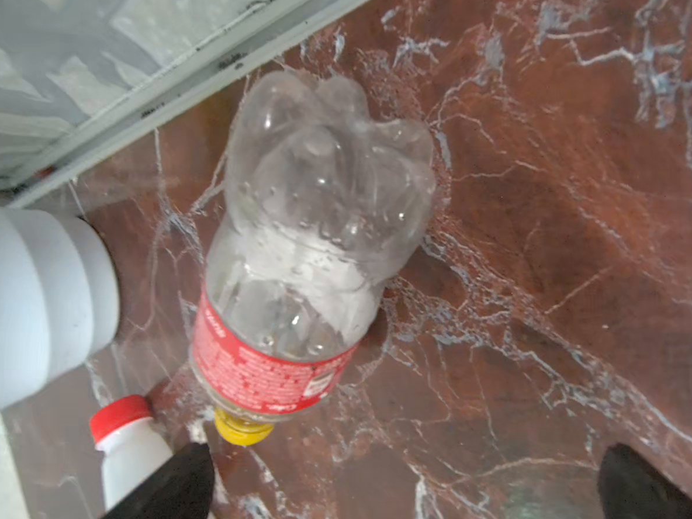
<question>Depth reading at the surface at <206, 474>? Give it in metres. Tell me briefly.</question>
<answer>0.101 metres or so.</answer>
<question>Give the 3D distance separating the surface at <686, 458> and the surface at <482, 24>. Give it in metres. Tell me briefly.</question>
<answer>I'd say 0.145 metres.</answer>
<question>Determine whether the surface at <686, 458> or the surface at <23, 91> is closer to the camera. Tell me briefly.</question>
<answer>The closer one is the surface at <686, 458>.</answer>
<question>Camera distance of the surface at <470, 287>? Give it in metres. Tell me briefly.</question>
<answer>About 0.144 metres from the camera.</answer>
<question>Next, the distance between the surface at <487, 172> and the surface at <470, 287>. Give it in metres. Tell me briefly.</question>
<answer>That's roughly 0.040 metres.</answer>
